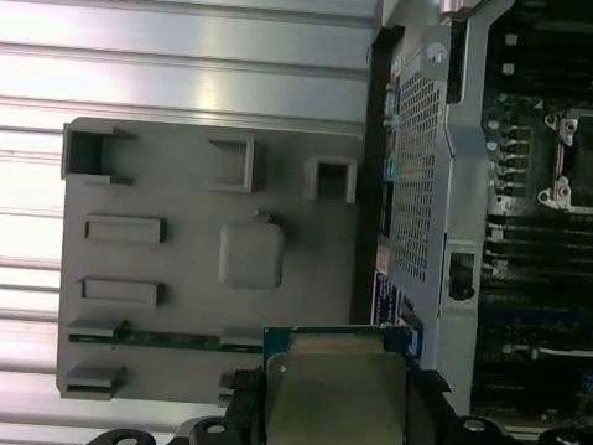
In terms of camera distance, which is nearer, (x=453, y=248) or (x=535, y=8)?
(x=453, y=248)

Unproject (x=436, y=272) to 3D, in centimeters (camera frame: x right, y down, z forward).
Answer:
(6.0, 2.1, 21.1)

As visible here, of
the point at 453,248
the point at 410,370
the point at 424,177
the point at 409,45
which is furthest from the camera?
the point at 409,45

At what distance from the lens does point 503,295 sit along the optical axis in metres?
0.358

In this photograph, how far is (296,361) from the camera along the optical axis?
0.476ft

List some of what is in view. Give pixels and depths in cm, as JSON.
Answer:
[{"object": "cpu", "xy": [332, 412], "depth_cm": 14.7}]

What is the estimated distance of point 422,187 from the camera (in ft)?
0.806

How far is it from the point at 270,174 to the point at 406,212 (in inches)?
4.76

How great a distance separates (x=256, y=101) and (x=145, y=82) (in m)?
0.084

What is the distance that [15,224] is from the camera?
36.9cm

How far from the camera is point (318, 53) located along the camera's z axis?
1.179ft

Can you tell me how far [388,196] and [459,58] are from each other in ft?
0.424

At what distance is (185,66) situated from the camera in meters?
0.360

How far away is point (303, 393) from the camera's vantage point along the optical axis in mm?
146

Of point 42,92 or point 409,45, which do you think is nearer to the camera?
point 409,45

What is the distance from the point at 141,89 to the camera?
1.185 feet

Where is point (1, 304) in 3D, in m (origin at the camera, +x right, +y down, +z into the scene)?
(-0.222, 0.061, 0.374)
